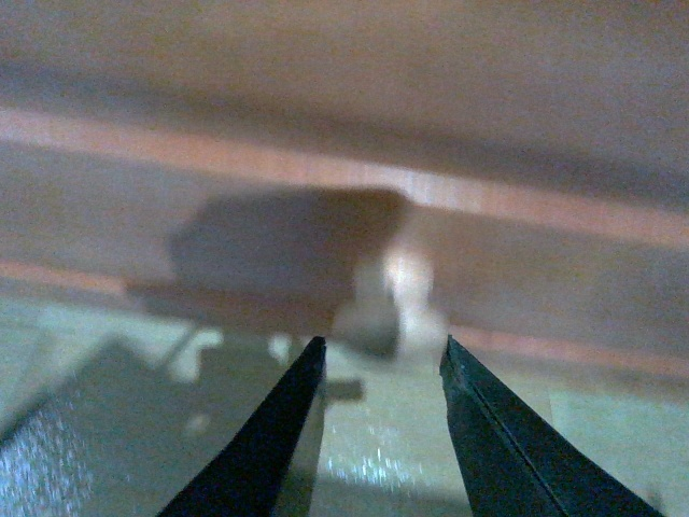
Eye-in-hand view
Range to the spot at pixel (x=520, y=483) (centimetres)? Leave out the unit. 6.7
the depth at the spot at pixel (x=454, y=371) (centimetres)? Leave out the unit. 9.2
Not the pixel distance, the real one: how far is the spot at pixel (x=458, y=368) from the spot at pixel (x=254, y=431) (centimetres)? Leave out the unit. 4.4
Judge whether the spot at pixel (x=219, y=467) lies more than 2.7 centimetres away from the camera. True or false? true
